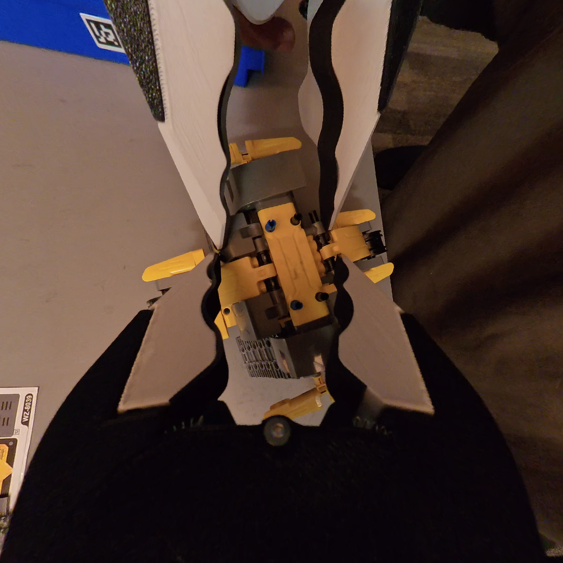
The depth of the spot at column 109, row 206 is 9.5 inches.
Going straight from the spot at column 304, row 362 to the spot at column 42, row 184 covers 12.0 inches.
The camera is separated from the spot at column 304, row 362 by 5.3 inches.
